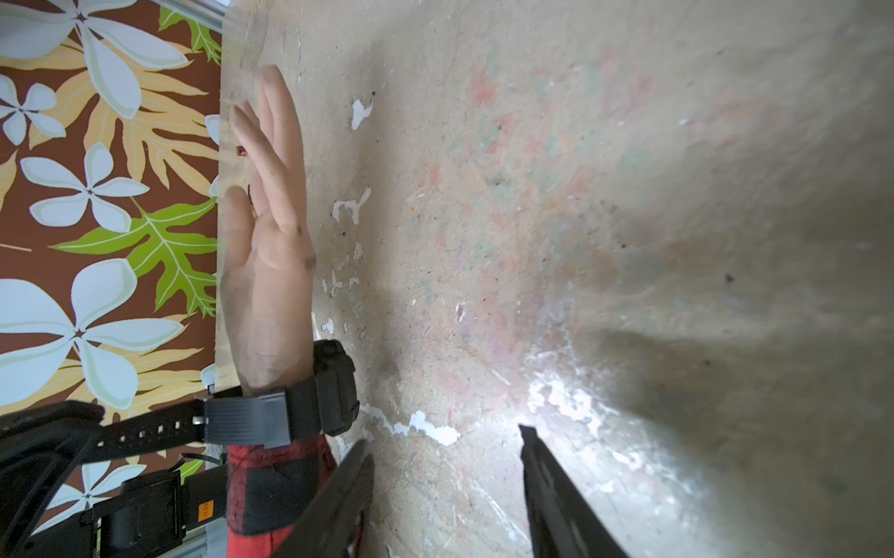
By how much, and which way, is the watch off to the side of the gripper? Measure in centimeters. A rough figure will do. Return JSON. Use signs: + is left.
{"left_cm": 8}
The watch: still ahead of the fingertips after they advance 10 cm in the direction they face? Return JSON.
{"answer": false}
